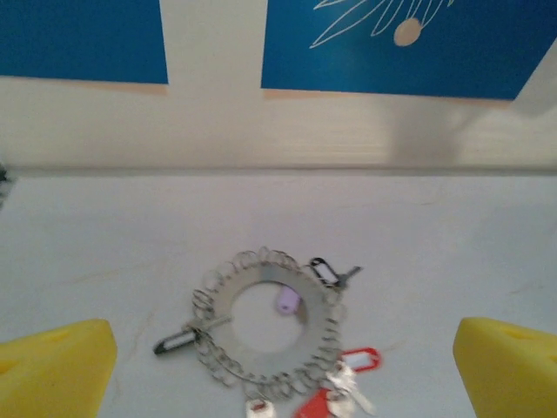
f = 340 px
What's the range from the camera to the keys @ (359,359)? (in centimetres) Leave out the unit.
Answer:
35.4
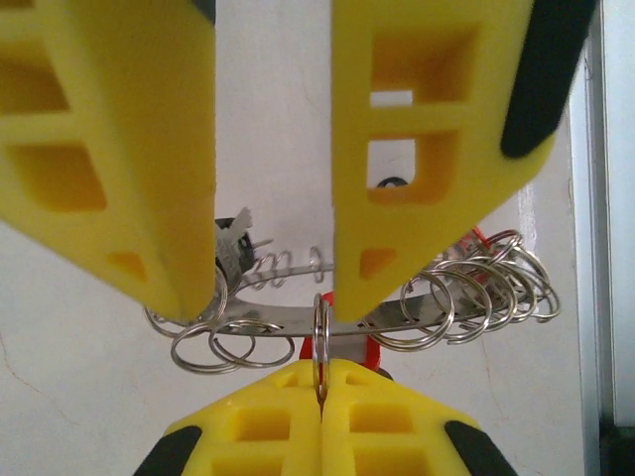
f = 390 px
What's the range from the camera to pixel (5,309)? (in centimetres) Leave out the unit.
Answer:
29.5
